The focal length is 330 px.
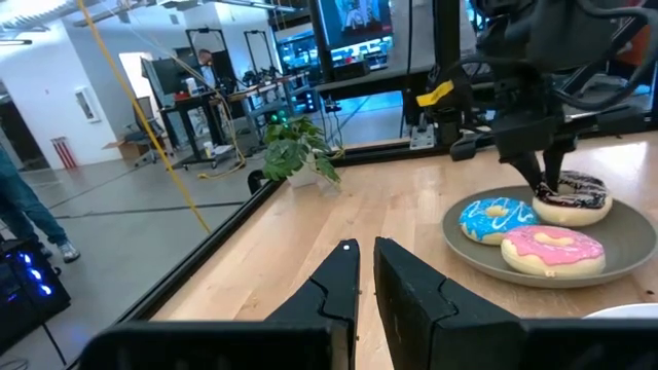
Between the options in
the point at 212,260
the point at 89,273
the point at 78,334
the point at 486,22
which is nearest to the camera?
the point at 486,22

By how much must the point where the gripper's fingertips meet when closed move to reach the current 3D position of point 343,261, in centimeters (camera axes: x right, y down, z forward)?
(-0.7, 0.0, -2.5)

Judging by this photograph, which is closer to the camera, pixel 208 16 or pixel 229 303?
pixel 229 303

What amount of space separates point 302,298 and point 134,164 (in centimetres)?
549.4

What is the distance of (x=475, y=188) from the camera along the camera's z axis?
527 mm

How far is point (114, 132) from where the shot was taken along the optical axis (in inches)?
188.71

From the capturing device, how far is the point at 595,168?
19.98 inches

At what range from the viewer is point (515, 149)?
33.7 centimetres

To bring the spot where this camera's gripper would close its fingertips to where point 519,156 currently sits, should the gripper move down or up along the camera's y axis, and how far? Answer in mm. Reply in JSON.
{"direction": "up", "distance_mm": 54}

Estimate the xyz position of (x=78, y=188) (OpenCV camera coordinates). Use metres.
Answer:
(-3.078, 0.005, 4.006)

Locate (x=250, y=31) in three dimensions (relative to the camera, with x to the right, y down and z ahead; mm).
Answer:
(-1135, -2191, 4621)

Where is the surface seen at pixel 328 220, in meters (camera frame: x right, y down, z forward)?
(-0.005, 0.052, 0.533)

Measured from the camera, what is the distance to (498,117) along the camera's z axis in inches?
13.90

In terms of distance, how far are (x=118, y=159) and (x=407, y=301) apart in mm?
5914

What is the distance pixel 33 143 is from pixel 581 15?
20.475 feet

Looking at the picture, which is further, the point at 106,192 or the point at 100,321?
the point at 106,192

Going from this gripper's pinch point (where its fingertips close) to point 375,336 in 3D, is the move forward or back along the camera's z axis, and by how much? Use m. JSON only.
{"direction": "forward", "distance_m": 0.190}

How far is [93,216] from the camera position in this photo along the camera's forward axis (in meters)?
3.334

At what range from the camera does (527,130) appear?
323 mm

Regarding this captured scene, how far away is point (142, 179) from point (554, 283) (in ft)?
15.790

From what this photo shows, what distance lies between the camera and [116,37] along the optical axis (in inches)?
171.36

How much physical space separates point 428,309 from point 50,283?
8.435ft

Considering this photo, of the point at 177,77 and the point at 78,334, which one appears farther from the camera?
the point at 177,77

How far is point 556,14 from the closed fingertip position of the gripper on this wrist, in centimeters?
29.4

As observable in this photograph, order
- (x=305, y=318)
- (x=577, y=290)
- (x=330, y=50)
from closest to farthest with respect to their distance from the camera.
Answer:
(x=305, y=318) < (x=577, y=290) < (x=330, y=50)

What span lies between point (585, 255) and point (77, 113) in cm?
587.6

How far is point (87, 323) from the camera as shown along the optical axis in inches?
67.59
